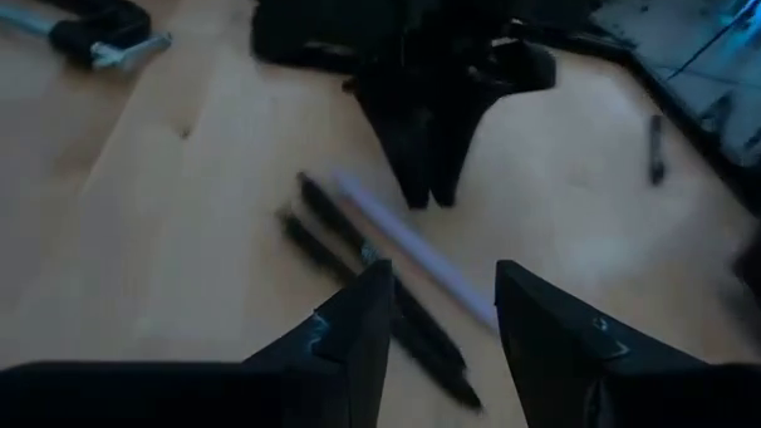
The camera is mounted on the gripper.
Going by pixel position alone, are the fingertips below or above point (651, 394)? above
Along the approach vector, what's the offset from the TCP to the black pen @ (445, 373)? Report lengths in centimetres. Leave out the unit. 5.9
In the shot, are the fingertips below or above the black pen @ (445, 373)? above
